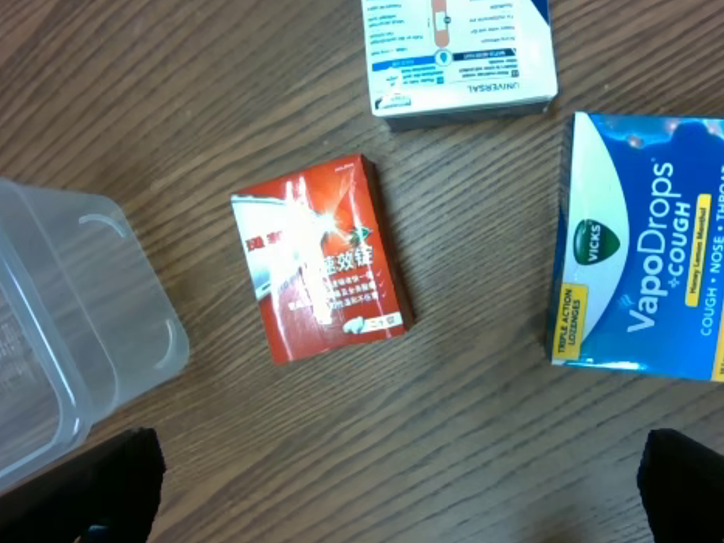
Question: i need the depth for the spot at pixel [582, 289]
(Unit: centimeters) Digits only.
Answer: 21.4

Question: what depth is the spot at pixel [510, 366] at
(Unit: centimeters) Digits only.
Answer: 25.3

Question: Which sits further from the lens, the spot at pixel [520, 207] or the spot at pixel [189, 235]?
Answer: spot at pixel [189, 235]

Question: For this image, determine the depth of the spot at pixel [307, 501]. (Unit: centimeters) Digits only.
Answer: 28.8

